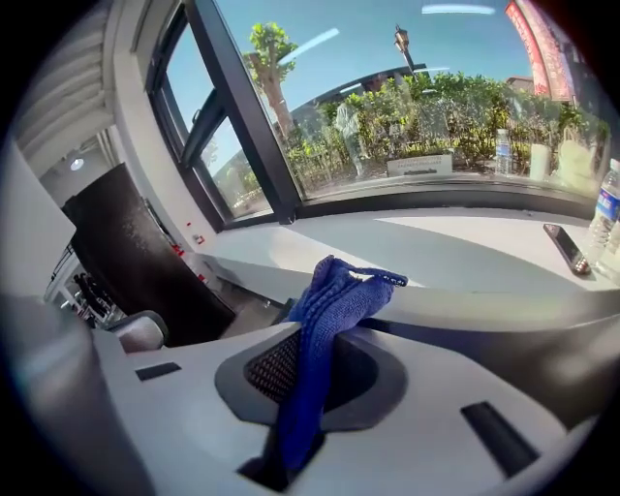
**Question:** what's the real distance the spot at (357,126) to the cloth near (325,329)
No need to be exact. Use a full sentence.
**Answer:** The distance of the spot at (357,126) from the cloth near (325,329) is about 57 centimeters.

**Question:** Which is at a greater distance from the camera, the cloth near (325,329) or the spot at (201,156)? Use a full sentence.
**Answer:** For the cloth near (325,329) versus the spot at (201,156), the deeper object is the spot at (201,156).

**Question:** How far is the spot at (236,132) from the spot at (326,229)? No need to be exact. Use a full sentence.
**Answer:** Measured in 3D, the distance from the spot at (236,132) to the spot at (326,229) is 51 centimeters.

